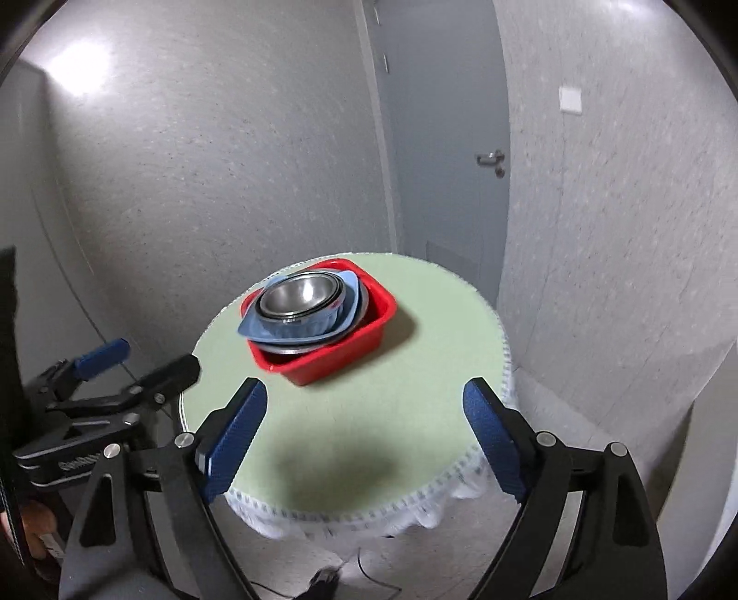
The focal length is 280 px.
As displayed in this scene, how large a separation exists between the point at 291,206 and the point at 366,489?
1.513 meters

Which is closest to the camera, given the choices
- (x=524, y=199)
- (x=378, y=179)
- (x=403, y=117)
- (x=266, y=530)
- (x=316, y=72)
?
(x=266, y=530)

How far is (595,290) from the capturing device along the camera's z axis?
84.8cm

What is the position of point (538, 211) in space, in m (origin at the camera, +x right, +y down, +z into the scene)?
(0.701, -0.379, 0.953)

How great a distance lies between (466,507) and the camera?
90.0cm

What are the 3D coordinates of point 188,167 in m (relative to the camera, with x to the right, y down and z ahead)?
(-0.873, -0.679, 1.085)

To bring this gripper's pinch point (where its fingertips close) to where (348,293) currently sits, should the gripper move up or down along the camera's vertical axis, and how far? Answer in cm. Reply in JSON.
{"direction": "up", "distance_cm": 5.4}

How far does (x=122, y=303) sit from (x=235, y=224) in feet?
2.707

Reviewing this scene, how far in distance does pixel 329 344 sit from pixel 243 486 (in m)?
0.228

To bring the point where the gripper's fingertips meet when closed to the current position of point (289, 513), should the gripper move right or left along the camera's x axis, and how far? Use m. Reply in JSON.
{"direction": "left", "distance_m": 0.091}

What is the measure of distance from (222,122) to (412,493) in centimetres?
156.6

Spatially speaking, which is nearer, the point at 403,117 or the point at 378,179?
the point at 403,117

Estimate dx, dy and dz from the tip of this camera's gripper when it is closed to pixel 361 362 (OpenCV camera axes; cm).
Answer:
(-0.7, 5.2, 30.0)

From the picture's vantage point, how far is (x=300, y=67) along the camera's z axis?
1.097 metres

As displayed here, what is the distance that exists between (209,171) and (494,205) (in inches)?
55.14

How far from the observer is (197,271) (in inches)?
54.08

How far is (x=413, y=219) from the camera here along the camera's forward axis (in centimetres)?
178.5

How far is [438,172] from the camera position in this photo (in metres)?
1.377

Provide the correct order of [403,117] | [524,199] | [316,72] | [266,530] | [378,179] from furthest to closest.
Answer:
[378,179] → [403,117] → [316,72] → [524,199] → [266,530]

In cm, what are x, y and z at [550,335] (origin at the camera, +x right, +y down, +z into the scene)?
(88.4, 14.8, 115.1)

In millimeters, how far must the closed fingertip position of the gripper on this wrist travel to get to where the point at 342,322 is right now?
250

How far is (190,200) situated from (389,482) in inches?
58.11

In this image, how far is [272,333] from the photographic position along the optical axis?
376mm

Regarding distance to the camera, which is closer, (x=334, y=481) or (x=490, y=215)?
(x=334, y=481)

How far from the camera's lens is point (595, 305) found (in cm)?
86.9

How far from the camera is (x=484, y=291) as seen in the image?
1501 mm

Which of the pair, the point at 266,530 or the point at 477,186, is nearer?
the point at 266,530
